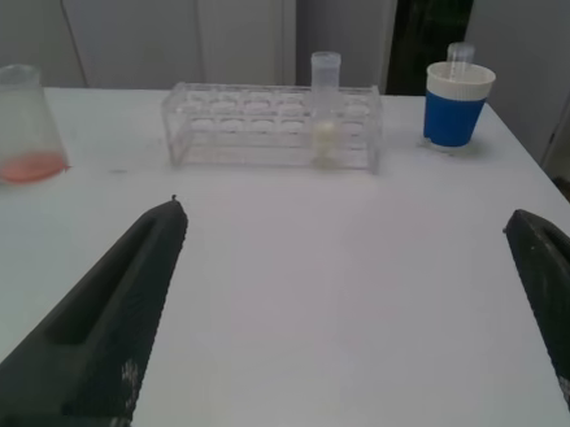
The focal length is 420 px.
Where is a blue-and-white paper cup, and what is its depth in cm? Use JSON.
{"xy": [457, 96], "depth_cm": 48.0}
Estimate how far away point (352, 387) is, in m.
0.278
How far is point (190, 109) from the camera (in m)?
0.476
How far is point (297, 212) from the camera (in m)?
0.423
